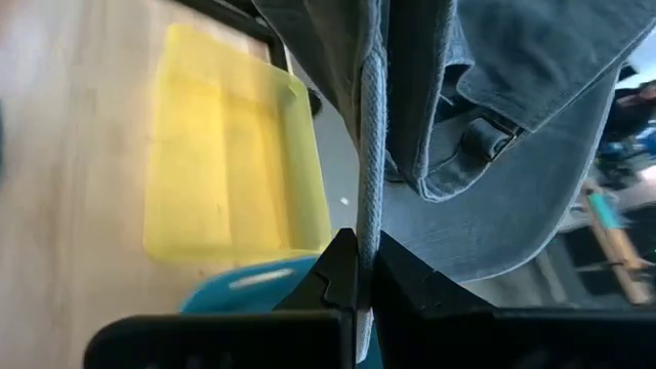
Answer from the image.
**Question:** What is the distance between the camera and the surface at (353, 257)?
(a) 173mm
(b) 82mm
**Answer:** b

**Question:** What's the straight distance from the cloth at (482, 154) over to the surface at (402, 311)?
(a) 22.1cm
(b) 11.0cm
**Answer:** b

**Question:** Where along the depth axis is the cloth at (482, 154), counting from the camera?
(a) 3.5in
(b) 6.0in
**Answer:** b

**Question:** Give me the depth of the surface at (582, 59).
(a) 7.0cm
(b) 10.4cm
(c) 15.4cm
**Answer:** c

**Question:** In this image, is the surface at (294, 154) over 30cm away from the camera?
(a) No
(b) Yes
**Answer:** b

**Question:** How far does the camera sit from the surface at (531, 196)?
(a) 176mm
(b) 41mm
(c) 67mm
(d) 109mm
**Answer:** a

